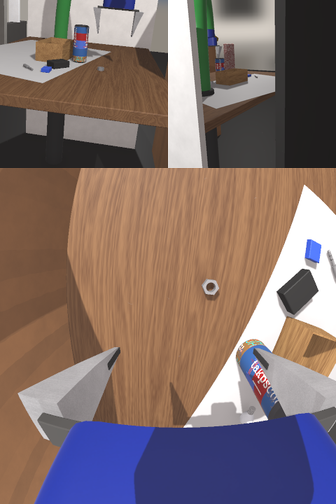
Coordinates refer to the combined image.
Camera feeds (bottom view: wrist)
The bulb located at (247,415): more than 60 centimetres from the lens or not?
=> no
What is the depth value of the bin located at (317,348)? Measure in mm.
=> 244 millimetres
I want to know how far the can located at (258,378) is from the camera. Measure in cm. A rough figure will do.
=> 19 centimetres
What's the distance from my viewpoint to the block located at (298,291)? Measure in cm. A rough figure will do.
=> 20 centimetres
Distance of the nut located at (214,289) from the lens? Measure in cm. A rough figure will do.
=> 22 centimetres
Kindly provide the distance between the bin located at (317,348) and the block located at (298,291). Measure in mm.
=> 135 millimetres
